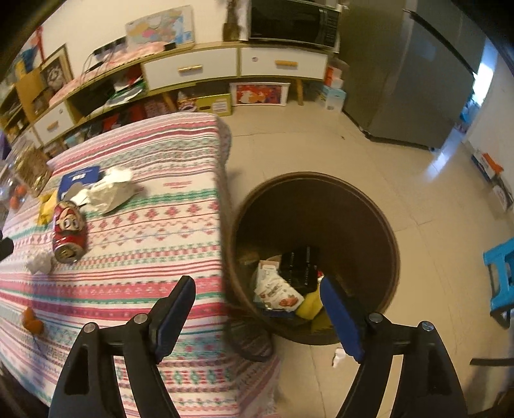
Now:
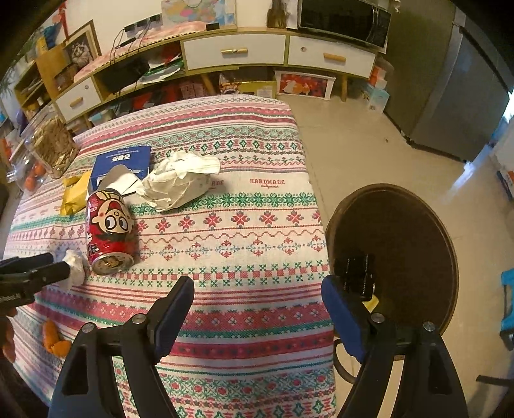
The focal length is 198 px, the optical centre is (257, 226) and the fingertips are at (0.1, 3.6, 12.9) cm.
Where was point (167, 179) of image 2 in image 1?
[101, 188]
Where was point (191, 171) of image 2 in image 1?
[115, 181]
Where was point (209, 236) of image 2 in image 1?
[130, 229]
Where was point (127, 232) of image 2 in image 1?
[78, 230]
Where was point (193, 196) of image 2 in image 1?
[122, 200]
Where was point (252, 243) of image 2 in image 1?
[157, 231]
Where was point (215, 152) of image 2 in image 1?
[143, 166]
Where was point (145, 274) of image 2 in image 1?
[89, 260]
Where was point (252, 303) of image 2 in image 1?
[152, 276]
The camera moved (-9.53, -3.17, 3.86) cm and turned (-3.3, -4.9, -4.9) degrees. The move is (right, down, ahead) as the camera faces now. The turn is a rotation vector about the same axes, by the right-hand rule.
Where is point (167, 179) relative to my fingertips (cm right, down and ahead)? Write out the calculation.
Same point in image 1: (101, 188)
Lens distortion: too large to triangulate
Estimated depth ~ 16.6 cm
Right of the camera ~ -8.3 cm
Down from the camera ~ -4.3 cm
Offset = (right, down, depth) - fingertips = (-8.3, -4.3, 16.6) - (0.1, 3.6, 12.9) = (-8.4, -7.9, 3.7) cm
Between the fingers? no
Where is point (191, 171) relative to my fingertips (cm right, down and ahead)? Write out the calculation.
Same point in image 1: (115, 181)
Lens distortion: too large to triangulate
Estimated depth ~ 16.3 cm
Right of the camera ~ -5.9 cm
Down from the camera ~ -4.8 cm
Offset = (right, down, depth) - fingertips = (-5.9, -4.8, 16.3) - (0.1, 3.6, 12.9) = (-6.0, -8.4, 3.4) cm
Between the fingers? no
